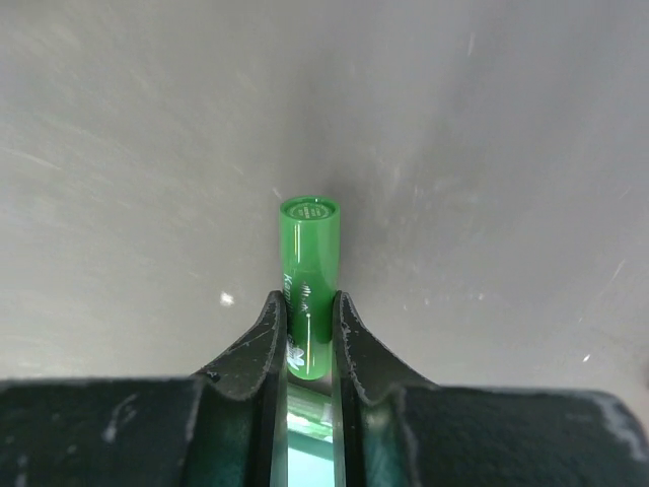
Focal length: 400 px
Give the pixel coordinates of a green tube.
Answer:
(308, 266)
